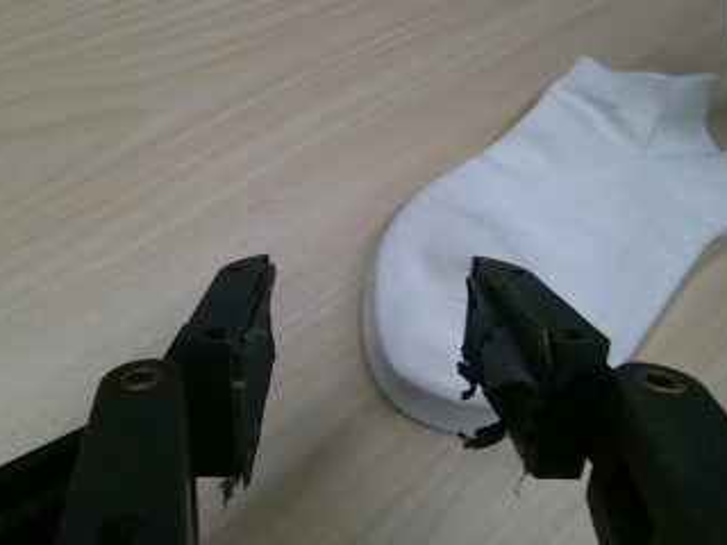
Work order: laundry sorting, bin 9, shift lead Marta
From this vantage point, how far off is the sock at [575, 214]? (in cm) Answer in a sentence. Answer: Measured from the camera, the sock at [575, 214] is 18.8 centimetres away.
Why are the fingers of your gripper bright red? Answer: My gripper's fingers aren't red; they're black.
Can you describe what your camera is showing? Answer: A white sock lies on a light wood-grain surface, with the two black, worn fingers of my gripper in the foreground.
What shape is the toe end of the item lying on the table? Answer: Rounded
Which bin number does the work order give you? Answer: Bin 9
